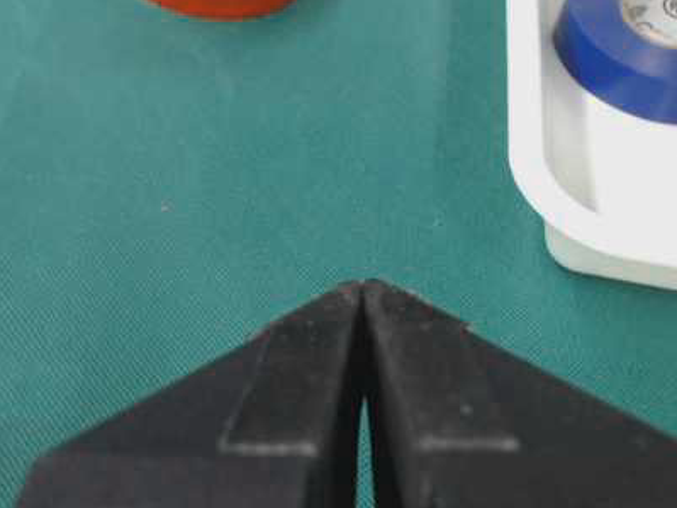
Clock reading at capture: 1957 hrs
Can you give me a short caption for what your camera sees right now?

Gripper above a green cloth-covered surface

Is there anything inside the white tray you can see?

Yes, a blue roll that looks like tape is sitting in it.

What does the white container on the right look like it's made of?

It looks like it's made of smooth plastic.

The point at (179, 345) is it farther from camera than the point at (168, 479)?

Yes.

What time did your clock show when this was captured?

1957 hrs

What distance separates the point at (632, 274) from the camera? Answer in a sentence.

Its depth is about 305 mm.

Let me know how far beyond the point at (129, 491) the blue roll @ (657, 29) sits along the viewing direction. Answer in a sentence.

Depth difference is 293 mm.

